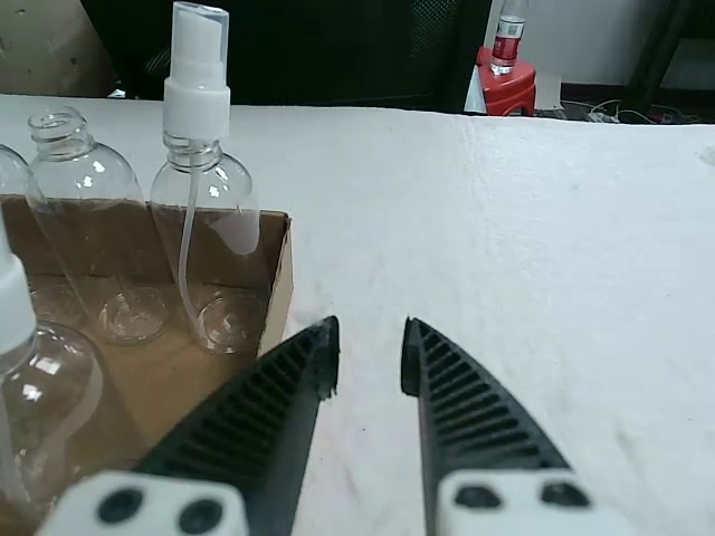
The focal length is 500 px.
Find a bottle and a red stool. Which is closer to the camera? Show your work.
Bottle: at (209, 237), depth ≈ 24.6 cm
Red stool: at (509, 86), depth ≈ 159.5 cm
Comparison: 24.6 < 159.5
Answer: bottle
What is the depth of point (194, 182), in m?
0.227
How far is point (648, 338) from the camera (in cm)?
32.8
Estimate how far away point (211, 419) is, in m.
0.098
